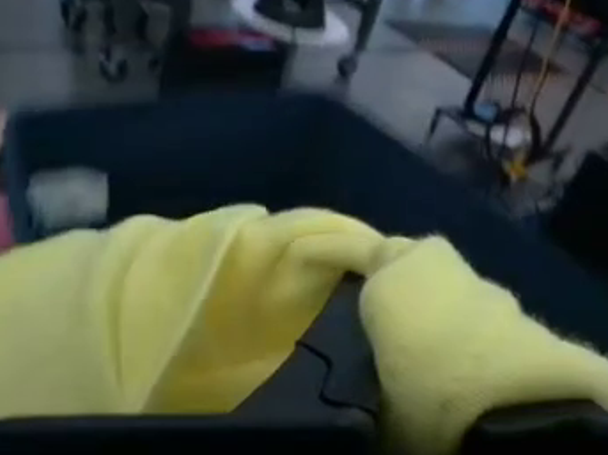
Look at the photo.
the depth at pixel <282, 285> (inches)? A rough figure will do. 4 in
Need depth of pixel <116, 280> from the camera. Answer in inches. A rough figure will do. 4 in
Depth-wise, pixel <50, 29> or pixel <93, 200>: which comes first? Pixel <93, 200>
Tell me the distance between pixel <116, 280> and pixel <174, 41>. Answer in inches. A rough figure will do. 80 in
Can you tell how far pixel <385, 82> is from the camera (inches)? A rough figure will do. 131 in
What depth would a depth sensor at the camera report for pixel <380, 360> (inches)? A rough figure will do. 3 in
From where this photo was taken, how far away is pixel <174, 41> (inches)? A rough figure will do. 79 in
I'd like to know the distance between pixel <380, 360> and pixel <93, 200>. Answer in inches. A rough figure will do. 14 in
